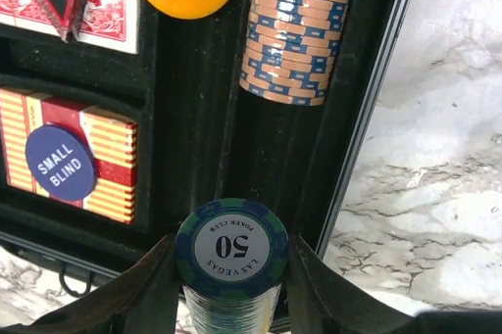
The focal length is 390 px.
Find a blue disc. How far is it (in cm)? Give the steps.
Location: (60, 161)
Opposite edges: (31, 133), (90, 192)
Size in the image = √((90 − 31)² + (192 − 133)²) = 83 px
Physical size ≈ 4.7 cm
Depth = focal length × physical size ÷ size in the image = 390 × 4.7 ÷ 83 = 22.1 cm
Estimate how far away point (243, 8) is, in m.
0.165
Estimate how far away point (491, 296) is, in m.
0.225
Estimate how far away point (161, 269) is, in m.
0.105
